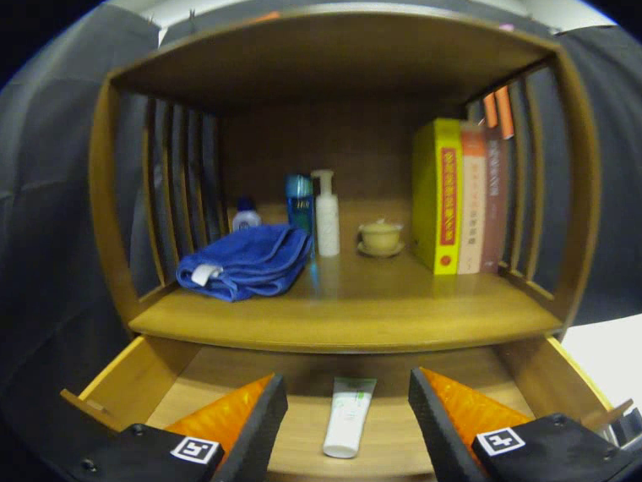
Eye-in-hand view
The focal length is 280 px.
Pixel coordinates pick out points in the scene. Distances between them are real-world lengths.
Between the spot at x=348, y=72 and the spot at x=385, y=287, how far is it? 40.2 cm
Depth estimate for the spot at x=471, y=243, please. 39.6 cm
For my depth test, please say which of the spot at x=329, y=178 and the spot at x=425, y=140 is the farther object. the spot at x=329, y=178
Report the depth value at the spot at x=149, y=134. 34.1 cm
Note to self: check how much farther the spot at x=385, y=287 is from the camera than the spot at x=556, y=303. 15.6 cm
i need the depth for the spot at x=348, y=72 37.5 cm
How far is the spot at x=556, y=303 away from the spot at x=149, y=134? 62.2 cm
